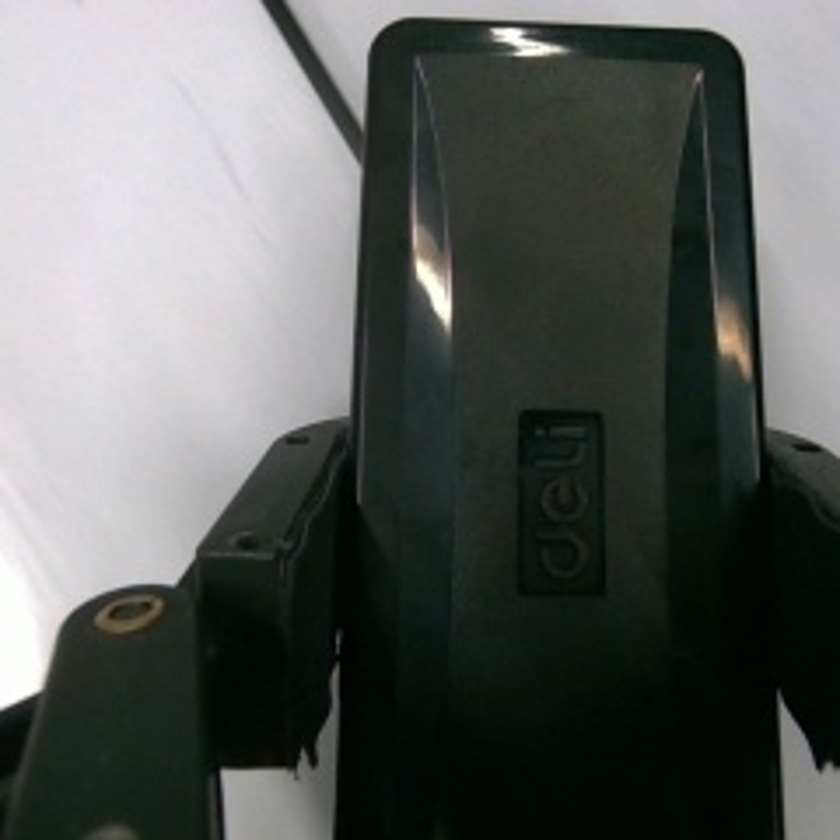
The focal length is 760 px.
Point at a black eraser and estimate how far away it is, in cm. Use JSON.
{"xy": [558, 435], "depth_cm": 8.1}
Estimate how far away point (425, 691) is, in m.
0.08
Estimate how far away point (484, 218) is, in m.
0.09
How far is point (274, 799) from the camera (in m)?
0.10
